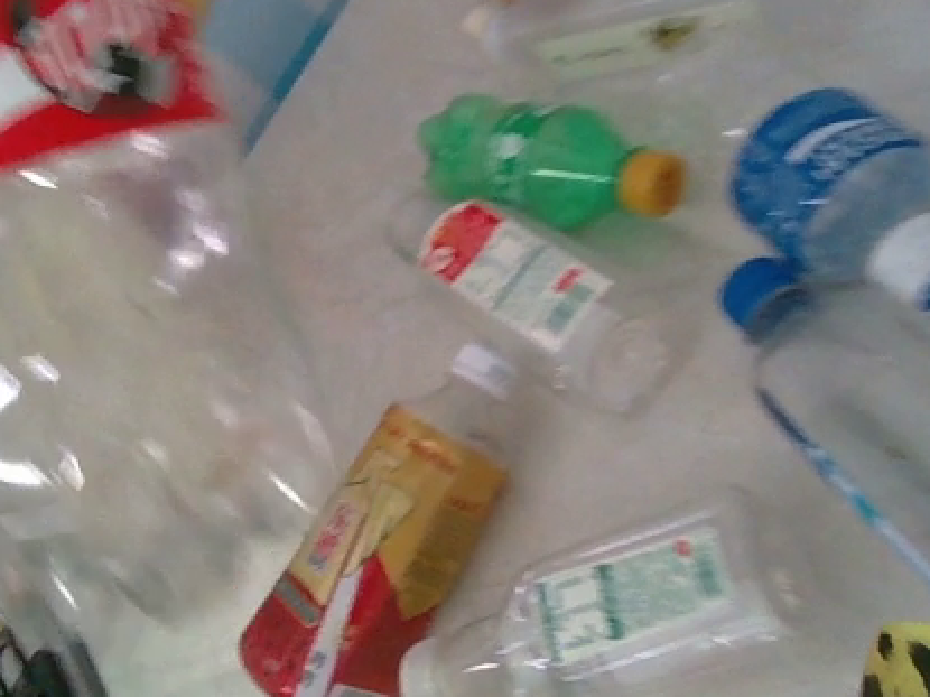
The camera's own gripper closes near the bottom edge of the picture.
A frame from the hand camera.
- Are you pointing at the red label seen at (16,34) closely enough that the miss is under 50 mm?
[A] No [B] Yes
- A
- Give the horizontal offset in the image from the fingertips to the bottle seen at (559,164).
[A] left 70 mm [B] right 70 mm
- B
- Approach-axis distance from fingertips to the bottle seen at (559,164), please.
[A] 351 mm [B] 714 mm [C] 501 mm
- A
- Along the approach direction, how far must the gripper still advance to reach the red label seen at (16,34)?
[A] 62 mm [B] 29 mm [C] 42 mm [D] 20 mm
- C
